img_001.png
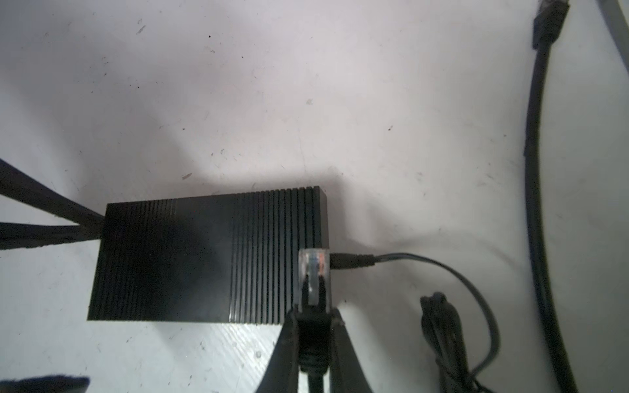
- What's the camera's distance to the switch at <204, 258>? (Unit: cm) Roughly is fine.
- 13 cm
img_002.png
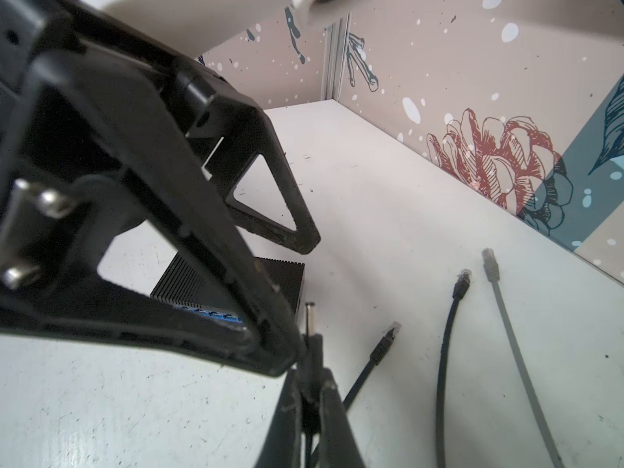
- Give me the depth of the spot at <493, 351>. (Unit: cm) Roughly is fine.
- 27 cm
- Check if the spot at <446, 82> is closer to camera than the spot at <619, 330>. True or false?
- false
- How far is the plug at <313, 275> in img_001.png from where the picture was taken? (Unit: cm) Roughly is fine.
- 8 cm
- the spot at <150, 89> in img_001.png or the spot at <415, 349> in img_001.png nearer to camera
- the spot at <415, 349> in img_001.png
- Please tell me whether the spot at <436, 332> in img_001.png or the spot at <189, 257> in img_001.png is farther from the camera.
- the spot at <189, 257> in img_001.png
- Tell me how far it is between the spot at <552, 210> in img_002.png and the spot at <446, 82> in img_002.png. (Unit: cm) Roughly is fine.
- 28 cm
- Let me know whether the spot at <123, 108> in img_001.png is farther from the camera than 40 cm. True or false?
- false
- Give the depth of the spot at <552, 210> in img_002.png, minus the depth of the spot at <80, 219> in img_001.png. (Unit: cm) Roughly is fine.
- 27 cm
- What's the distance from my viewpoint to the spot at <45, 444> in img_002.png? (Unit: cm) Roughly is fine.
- 19 cm
